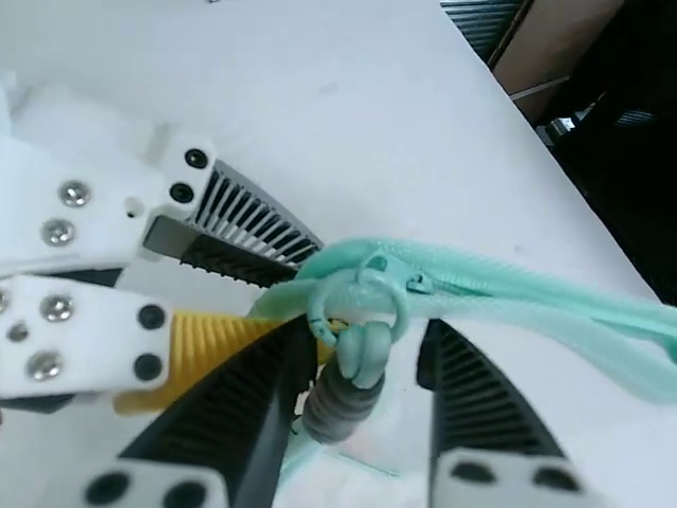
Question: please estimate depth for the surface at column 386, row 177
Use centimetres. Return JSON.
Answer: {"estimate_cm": 37.8}

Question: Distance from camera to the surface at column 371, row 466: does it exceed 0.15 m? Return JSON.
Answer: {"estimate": true}

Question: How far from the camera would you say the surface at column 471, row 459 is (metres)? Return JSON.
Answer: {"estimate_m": 0.080}

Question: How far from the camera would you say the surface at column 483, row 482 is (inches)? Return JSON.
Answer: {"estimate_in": 3.0}

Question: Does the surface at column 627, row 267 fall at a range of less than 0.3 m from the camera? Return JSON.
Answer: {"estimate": false}

